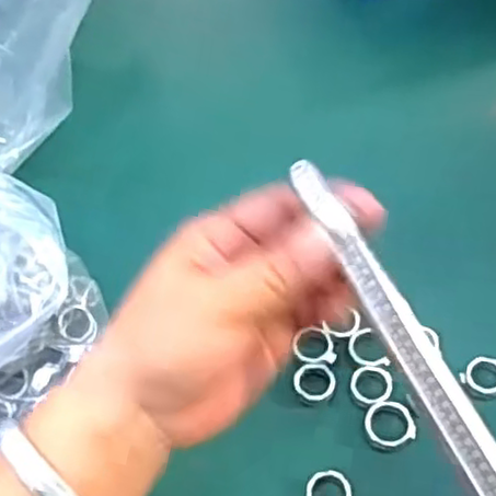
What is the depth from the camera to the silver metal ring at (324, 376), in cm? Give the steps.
Opposite edges: (292, 383), (336, 383)
Actual size across the line of sight ≈ 2.2 cm
Size in the image = 336 - 292 = 44 px
Focal length ≈ 740 px
Distance from the camera = focal length · actual size / size in the image = 740 · 2.2 / 44 = 37.0 cm
